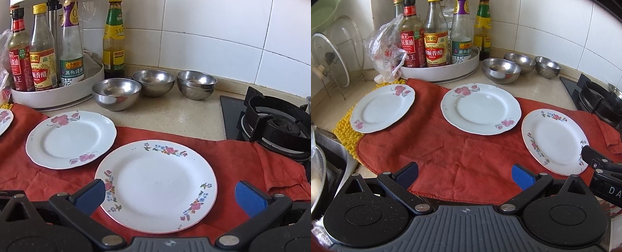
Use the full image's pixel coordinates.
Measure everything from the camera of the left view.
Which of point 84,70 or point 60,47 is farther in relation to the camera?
point 84,70

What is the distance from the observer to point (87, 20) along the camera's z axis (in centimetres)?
59.7

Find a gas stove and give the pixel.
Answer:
[283,129]

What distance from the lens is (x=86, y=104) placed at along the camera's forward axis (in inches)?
19.20

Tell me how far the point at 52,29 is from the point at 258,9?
1.980ft

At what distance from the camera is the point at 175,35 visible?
579 mm

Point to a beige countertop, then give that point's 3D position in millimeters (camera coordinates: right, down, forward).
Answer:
(182, 115), at (62, -24, 464)

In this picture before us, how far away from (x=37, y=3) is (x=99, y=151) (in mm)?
428

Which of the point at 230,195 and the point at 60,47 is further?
the point at 60,47

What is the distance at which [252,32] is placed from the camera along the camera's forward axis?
0.519 metres

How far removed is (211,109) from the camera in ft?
1.665

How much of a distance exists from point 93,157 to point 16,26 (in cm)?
36.7

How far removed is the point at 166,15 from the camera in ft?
1.805

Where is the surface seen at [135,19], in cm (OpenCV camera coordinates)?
(-6.8, -34.2, 57.4)

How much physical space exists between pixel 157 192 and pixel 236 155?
0.165 m

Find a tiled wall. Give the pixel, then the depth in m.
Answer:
[222, 38], 0.553 m

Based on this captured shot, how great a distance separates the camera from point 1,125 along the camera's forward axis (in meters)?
0.353

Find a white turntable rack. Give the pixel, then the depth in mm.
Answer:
[61,94], 437 mm

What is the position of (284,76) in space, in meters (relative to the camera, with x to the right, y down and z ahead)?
(0.435, -0.174, 0.562)

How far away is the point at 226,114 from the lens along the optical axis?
48.0 centimetres

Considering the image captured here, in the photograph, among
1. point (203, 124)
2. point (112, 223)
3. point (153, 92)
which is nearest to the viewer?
point (112, 223)
